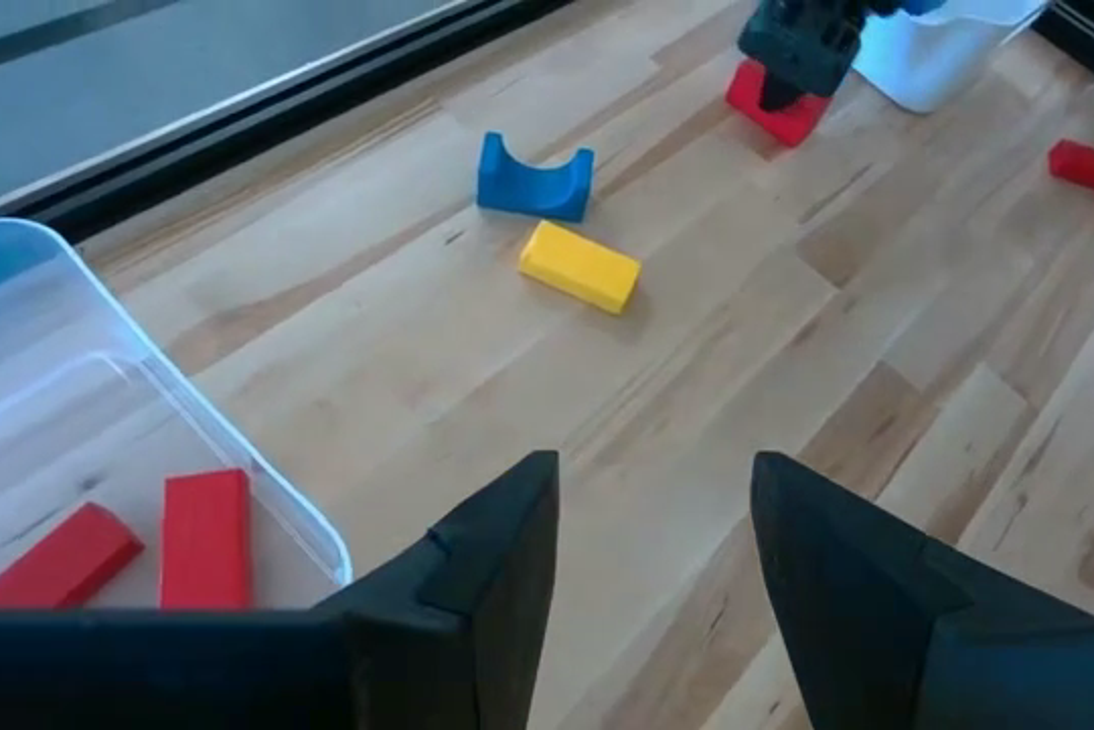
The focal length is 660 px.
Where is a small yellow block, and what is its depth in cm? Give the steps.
Location: (568, 262)
Edge pixels: (526, 242), (630, 289)
Apparent size = √((630 - 526)² + (289 - 242)²) = 114 px
Physical size ≈ 6.1 cm
Depth = focal length · physical size / apparent size = 660 · 6.1 / 114 = 35.3 cm
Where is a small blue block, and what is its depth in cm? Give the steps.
Location: (517, 189)
Edge pixels: (481, 168), (590, 188)
Apparent size = √((590 - 481)² + (188 - 168)²) = 111 px
Physical size ≈ 6.0 cm
Depth = focal length · physical size / apparent size = 660 · 6.0 / 111 = 35.7 cm
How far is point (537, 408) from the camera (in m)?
0.327
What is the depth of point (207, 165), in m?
0.344
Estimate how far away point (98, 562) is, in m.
0.247
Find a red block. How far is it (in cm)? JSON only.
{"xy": [207, 497], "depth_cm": 26.2}
